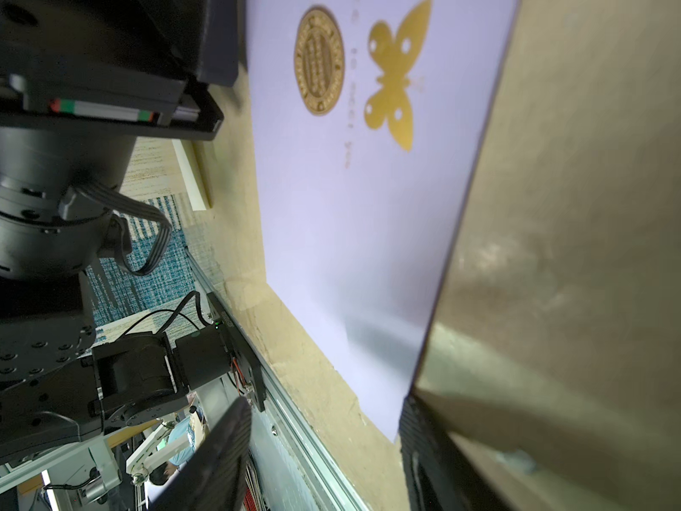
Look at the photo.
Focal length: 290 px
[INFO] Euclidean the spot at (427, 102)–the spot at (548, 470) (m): 0.08
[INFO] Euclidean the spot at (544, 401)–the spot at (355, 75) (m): 0.08
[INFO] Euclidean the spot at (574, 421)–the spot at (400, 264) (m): 0.05
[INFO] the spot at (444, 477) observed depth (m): 0.07
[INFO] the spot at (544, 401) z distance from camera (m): 0.06
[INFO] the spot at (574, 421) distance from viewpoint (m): 0.06
